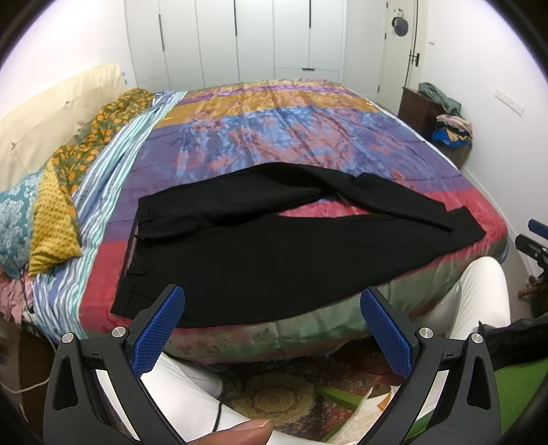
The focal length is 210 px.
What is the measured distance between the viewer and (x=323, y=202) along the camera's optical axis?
48.7 centimetres

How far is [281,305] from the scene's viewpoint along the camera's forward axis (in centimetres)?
31.7

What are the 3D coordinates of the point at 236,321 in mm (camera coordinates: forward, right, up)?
(302, -53, -148)

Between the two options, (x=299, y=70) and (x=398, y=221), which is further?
(x=299, y=70)

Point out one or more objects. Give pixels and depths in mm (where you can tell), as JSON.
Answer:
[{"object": "cream headboard", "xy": [51, 113]}, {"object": "colourful bed cover", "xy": [274, 136], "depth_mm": 703}]

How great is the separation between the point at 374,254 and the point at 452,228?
273 millimetres

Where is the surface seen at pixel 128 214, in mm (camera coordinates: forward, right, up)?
(477, -387, 32)

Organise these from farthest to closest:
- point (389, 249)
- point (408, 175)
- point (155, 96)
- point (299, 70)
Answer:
1. point (299, 70)
2. point (155, 96)
3. point (408, 175)
4. point (389, 249)

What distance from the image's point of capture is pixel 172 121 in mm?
887

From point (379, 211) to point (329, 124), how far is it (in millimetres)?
505

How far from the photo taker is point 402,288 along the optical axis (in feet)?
1.074

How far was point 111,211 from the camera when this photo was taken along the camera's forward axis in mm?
488

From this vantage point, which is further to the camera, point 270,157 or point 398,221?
point 270,157

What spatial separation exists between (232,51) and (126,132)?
1.671 m

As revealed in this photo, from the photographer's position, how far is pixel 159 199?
0.501 meters

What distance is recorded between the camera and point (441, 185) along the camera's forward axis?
0.527 metres

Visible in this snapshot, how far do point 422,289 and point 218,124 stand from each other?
91.3 cm

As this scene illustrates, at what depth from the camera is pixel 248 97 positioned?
3.488ft
